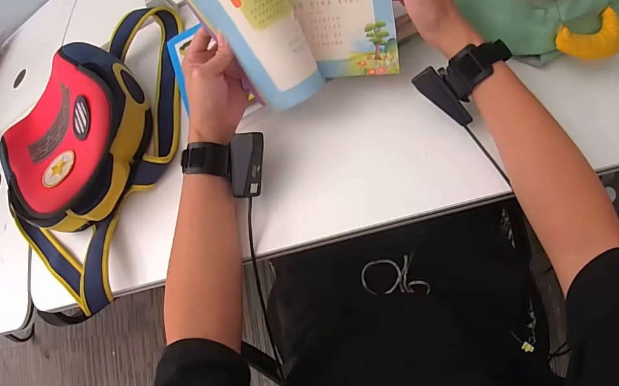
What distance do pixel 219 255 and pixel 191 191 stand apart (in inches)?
2.98

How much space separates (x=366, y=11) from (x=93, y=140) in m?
0.370

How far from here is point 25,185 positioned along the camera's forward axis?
49.1 centimetres

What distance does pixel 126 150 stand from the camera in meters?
0.503

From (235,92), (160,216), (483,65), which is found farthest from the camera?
(160,216)

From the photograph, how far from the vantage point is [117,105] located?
478 mm

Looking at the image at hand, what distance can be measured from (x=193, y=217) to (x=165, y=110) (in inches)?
9.45

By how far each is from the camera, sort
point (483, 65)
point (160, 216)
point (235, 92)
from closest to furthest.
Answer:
point (483, 65) < point (235, 92) < point (160, 216)

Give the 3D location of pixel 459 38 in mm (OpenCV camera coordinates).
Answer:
(137, -149, 335)

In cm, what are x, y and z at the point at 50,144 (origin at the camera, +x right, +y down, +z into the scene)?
(-41.5, -9.2, 54.5)

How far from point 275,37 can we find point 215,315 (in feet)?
0.932

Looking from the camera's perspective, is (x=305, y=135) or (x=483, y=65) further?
(x=305, y=135)

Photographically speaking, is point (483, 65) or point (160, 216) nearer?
point (483, 65)

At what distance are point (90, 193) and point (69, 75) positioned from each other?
20.7 centimetres

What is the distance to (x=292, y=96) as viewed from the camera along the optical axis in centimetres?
42.4

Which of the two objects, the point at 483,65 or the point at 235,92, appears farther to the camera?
the point at 235,92

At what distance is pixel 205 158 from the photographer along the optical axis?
41.6 cm

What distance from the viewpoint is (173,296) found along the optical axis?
1.272 ft

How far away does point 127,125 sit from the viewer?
50.4cm

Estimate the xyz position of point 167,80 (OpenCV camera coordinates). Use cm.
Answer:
(-22.8, -18.7, 60.1)

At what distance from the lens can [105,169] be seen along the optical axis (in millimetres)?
469

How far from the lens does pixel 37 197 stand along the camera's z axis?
1.547ft

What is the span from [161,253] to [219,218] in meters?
0.124
